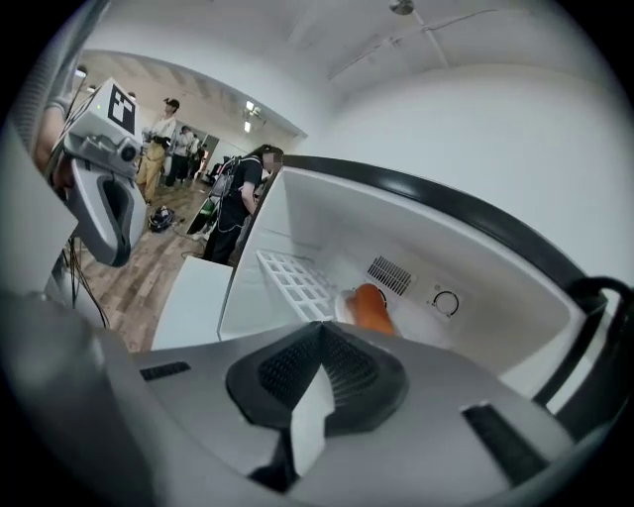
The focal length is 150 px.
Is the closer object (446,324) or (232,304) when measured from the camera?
(446,324)

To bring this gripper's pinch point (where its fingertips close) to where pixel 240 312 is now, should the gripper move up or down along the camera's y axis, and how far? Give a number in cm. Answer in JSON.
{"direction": "down", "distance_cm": 9.8}

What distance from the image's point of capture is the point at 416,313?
247 mm

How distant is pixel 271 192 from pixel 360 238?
0.221 meters

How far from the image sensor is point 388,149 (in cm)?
94.9

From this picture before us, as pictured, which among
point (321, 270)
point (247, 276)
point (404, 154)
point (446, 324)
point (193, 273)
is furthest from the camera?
point (404, 154)

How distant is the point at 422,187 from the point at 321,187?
0.131m

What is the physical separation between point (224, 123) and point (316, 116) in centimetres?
347.5

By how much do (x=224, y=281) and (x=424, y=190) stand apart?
0.692 metres

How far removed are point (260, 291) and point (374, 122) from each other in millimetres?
1691

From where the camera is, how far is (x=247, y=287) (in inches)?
11.91

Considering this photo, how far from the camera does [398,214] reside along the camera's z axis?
122 millimetres

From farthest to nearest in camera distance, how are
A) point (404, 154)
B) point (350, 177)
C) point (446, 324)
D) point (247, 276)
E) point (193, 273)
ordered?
point (404, 154)
point (193, 273)
point (247, 276)
point (446, 324)
point (350, 177)

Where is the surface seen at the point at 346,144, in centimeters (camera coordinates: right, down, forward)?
(25.2, -111.8, 137.7)

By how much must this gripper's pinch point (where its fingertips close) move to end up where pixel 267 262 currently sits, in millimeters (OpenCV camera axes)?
(-89, -30, 150)

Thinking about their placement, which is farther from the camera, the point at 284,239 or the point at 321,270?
the point at 321,270

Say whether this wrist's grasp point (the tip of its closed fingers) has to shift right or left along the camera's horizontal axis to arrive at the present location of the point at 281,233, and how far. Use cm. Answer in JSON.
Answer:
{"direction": "left", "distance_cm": 7.4}

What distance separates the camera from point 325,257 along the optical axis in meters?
0.400

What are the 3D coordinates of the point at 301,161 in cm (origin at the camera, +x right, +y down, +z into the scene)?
(-3.0, -12.8, 19.7)

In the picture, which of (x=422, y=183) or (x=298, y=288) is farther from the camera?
(x=298, y=288)

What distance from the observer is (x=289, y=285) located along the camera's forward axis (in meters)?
0.225

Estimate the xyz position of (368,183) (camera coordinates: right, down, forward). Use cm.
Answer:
(4.1, -6.0, 12.5)

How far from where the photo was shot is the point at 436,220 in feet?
0.290

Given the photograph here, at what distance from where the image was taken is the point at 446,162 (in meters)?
0.615

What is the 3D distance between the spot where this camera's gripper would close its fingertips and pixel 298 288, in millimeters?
130

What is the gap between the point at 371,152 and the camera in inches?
42.13

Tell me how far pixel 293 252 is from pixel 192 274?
1.550ft
